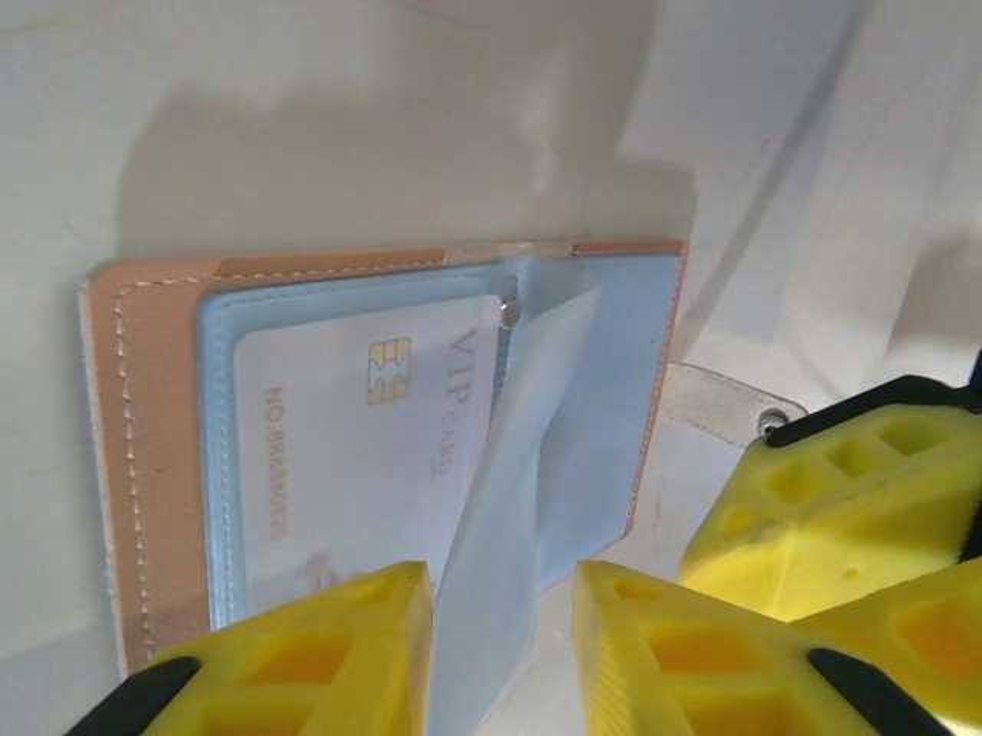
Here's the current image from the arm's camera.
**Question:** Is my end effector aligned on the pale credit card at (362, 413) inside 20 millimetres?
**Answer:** No.

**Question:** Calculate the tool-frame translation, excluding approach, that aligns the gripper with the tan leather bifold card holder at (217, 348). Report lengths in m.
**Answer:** Left 0.041 metres, up 0.037 metres.

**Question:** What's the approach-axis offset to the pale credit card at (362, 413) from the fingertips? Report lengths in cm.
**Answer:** About 2.4 centimetres.

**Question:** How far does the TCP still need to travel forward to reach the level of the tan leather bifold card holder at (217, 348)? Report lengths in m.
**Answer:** About 0.008 metres.

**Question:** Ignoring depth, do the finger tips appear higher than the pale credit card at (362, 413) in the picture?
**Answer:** No.

